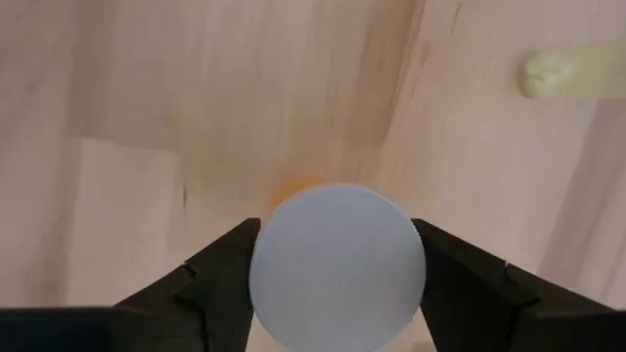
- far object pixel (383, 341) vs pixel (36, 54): Pixel (36, 54).
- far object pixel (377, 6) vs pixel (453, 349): Pixel (377, 6).
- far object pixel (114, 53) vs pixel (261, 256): Pixel (114, 53).
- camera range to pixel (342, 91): 6.4 inches.
